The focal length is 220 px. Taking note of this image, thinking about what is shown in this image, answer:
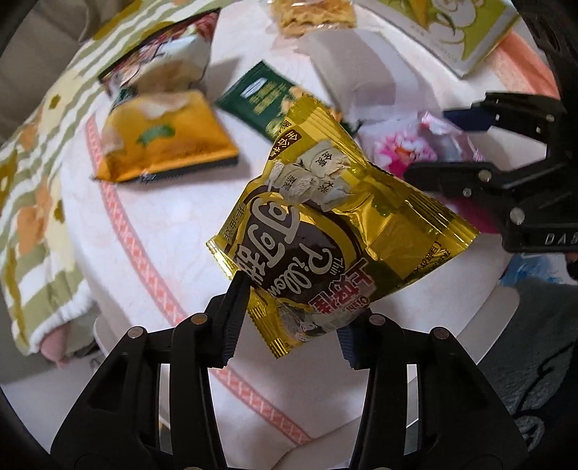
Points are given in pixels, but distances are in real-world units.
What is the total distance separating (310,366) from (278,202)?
120 mm

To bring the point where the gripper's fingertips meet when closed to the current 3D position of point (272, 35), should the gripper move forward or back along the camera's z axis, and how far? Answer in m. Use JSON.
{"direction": "forward", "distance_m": 0.025}

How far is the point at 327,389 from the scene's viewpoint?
0.418ft

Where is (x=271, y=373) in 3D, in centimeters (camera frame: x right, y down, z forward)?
(-1.2, 10.7, 13.0)

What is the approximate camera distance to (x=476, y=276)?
5.11 inches

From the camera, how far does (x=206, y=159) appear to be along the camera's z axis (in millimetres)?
120

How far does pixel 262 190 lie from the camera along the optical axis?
8.2 centimetres

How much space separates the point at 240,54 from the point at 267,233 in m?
0.17

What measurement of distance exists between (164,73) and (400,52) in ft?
0.68

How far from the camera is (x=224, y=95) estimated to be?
145mm

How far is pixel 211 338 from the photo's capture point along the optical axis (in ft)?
0.23

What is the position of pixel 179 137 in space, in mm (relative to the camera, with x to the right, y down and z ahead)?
(-61, -47, 106)

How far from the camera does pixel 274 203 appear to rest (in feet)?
0.26

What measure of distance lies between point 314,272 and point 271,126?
105mm

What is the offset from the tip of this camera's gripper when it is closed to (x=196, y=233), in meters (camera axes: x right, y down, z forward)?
(-0.063, -0.027, 0.012)

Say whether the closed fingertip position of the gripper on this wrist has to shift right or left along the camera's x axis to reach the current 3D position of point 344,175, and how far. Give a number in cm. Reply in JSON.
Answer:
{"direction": "right", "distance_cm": 1.9}

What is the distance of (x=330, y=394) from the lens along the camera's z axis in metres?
0.13

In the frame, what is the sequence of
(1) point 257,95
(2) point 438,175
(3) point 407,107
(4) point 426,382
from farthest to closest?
1. (1) point 257,95
2. (3) point 407,107
3. (2) point 438,175
4. (4) point 426,382

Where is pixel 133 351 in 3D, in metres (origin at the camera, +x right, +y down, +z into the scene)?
(-0.054, 0.045, 0.053)

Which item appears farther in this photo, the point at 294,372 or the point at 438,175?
the point at 294,372

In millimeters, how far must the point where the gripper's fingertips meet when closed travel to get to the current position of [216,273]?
49

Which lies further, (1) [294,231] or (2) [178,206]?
(2) [178,206]

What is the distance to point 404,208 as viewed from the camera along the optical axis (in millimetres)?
63

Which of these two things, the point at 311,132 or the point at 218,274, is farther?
the point at 218,274

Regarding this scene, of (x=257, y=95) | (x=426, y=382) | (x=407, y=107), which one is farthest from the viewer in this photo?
(x=257, y=95)

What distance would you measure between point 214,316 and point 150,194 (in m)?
0.12
